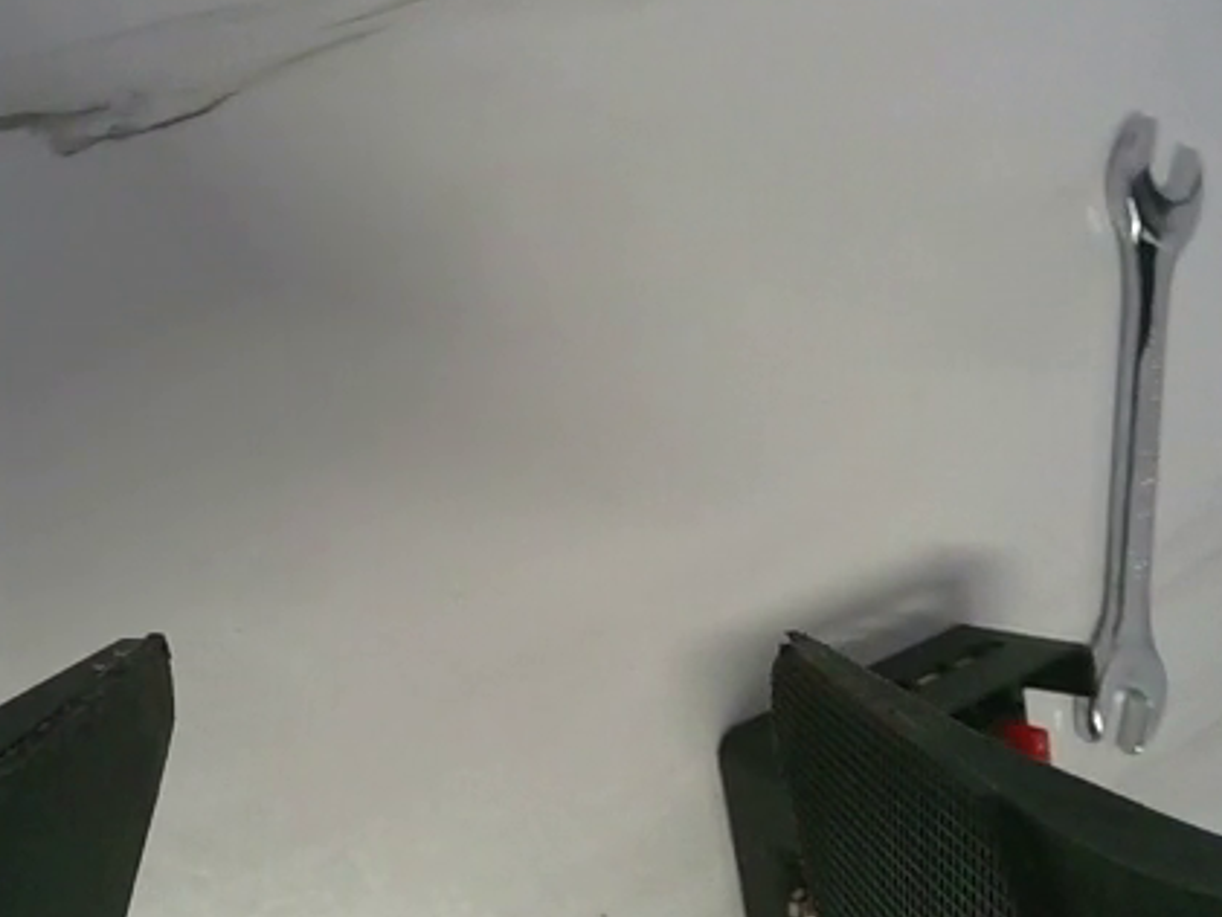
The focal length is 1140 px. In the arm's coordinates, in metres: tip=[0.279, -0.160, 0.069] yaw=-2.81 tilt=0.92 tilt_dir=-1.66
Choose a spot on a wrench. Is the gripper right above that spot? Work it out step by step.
Wrench: at (1150, 213)
Spot straight below the gripper: (270, 594)
Offset right in the image ≈ 0.249 m
Offset up in the image ≈ 0.090 m
Image right, in the arm's axes = (cos(yaw), sin(yaw)) = (cos(-2.81), sin(-2.81)) = (-0.946, -0.326)
Image up, in the arm's axes = (-sin(yaw), cos(yaw)) = (0.326, -0.946)
Move = offset right × image right + offset up × image up = 0.249 × (-0.946, -0.326) + 0.090 × (0.326, -0.946) = (-0.206, -0.166) m
Goal = tip + move = (0.279, -0.160) + (-0.206, -0.166) = (0.073, -0.326) m
Distance to move = √((-0.206)² + (-0.166)²) = 0.265 m
Lined up (within 0.02 m)? 0.265 ≥ 0.02, so no
